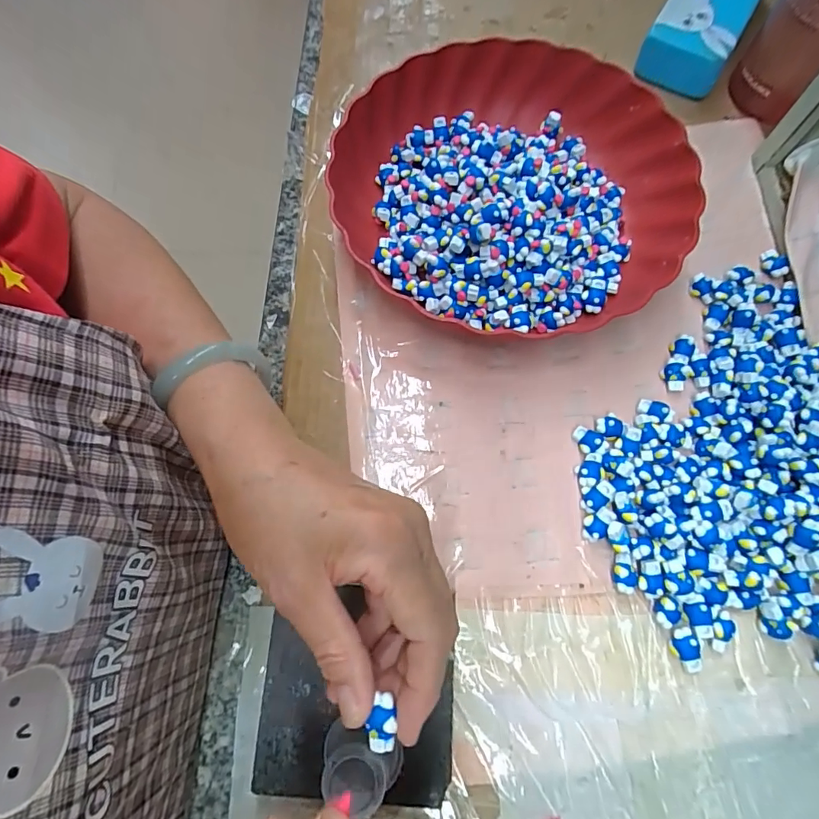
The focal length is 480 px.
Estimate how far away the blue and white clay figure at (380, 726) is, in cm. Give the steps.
Opposite edges: (380, 691), (380, 754)
Real span ≈ 2.4 cm
Span in the image = 754 − 691 = 63 px
Depth = focal length × real span ÷ span in the image = 480 × 2.4 ÷ 63 = 18.3 cm
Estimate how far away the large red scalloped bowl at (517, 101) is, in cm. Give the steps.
Opposite edges: (328, 186), (704, 189)
Real span ≈ 27.4 cm
Span in the image = √((704 − 328)² + (189 − 186)²) = 376 px
Depth = focal length × real span ÷ span in the image = 480 × 27.4 ÷ 376 = 35.0 cm
